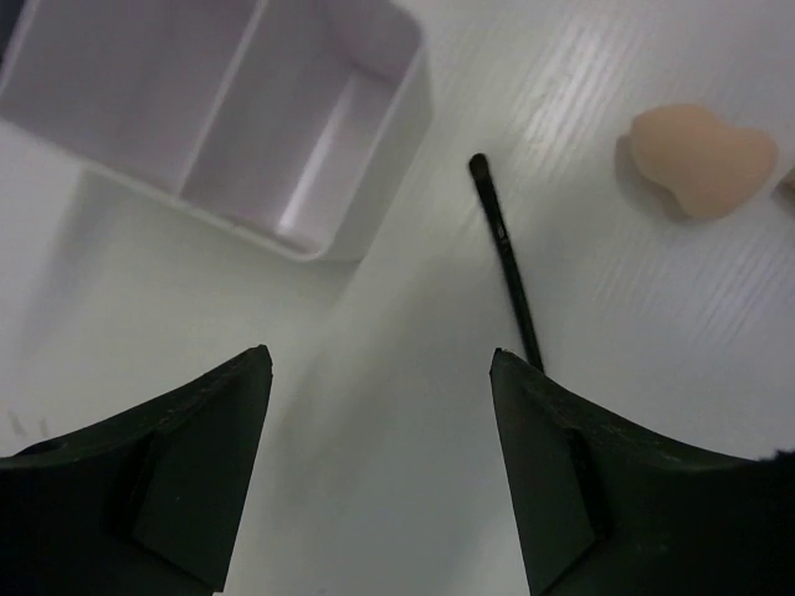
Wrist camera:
Input: If you guide a person sharing the camera's view toward the box at column 249, row 112 by clock directions, with 12 straight ahead, is it closer to 9 o'clock or 3 o'clock?
Output: 9 o'clock.
Input: If the box at column 249, row 112 were slid sideways to the farther side edge of the photo, which edge would it reach, left or right?
Output: Right.
